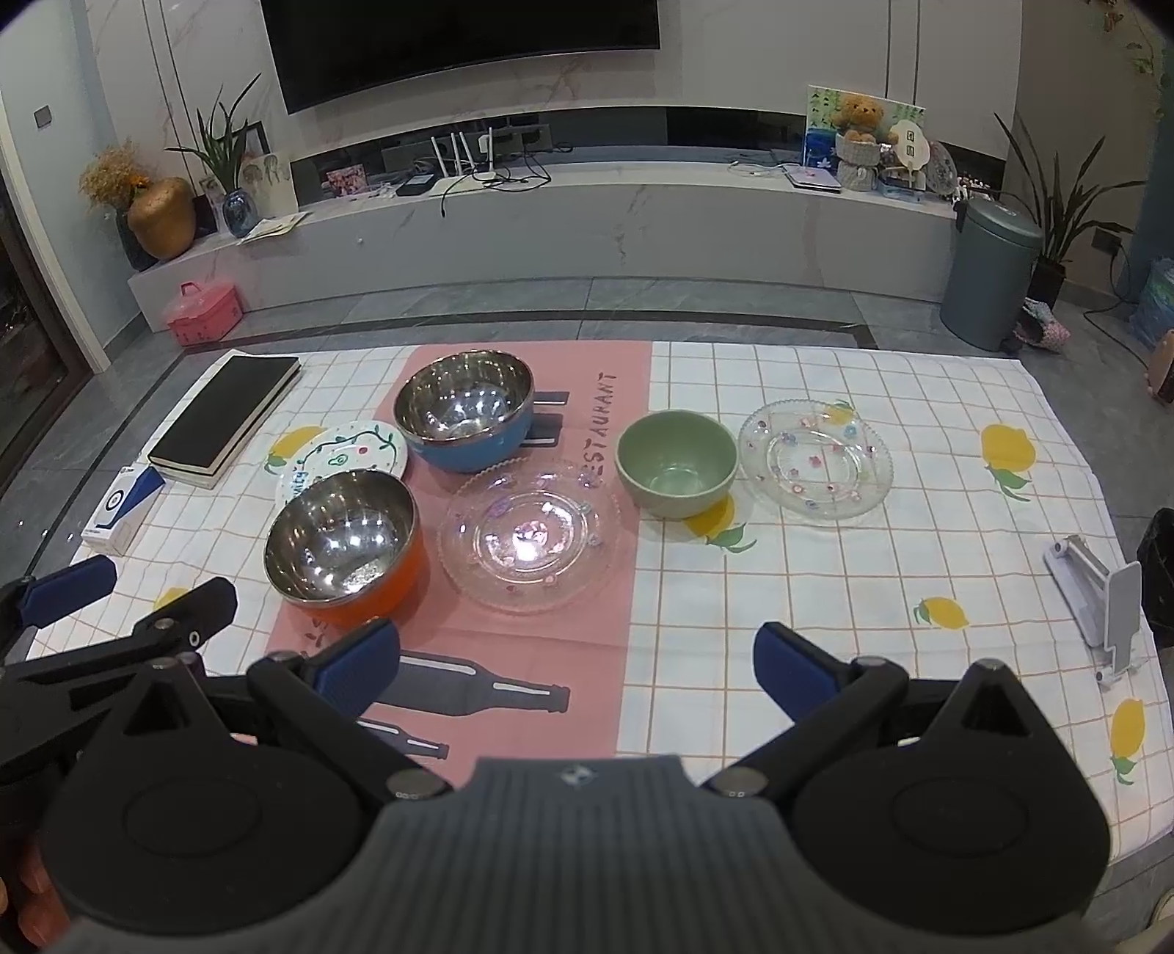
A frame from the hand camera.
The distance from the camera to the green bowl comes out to 18.5 in.
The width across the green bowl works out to 3.8 in.
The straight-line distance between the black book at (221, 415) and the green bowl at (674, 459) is 21.8 in.
